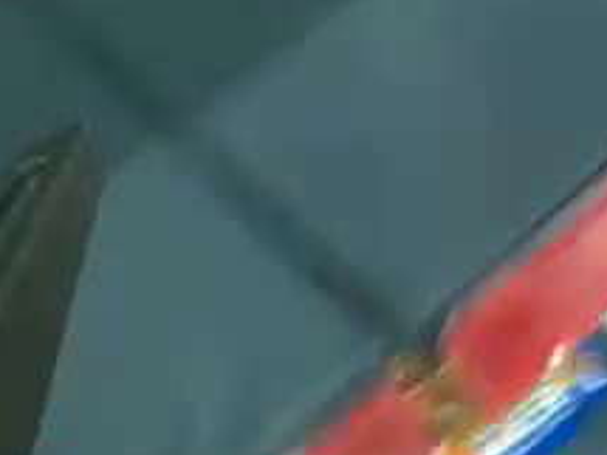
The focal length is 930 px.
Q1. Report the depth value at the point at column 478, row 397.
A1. Maybe 31.7 centimetres.

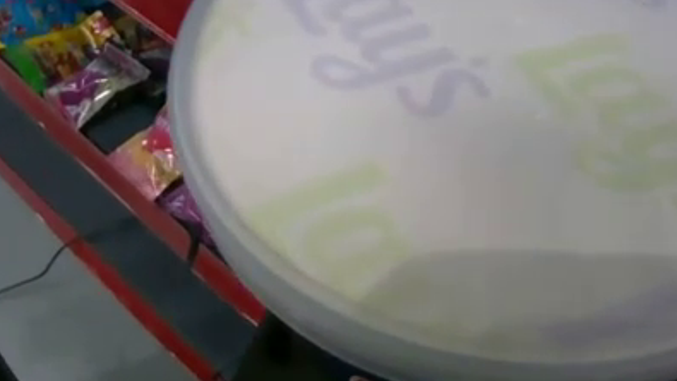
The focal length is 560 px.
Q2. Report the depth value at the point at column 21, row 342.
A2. Maybe 122.5 centimetres.

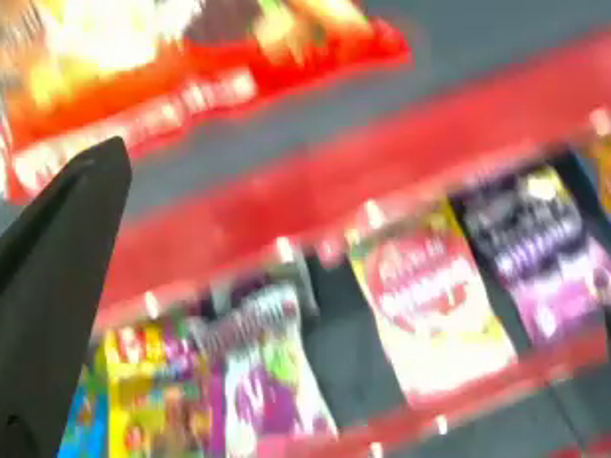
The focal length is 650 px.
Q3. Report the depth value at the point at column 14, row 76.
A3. Maybe 27.2 centimetres.

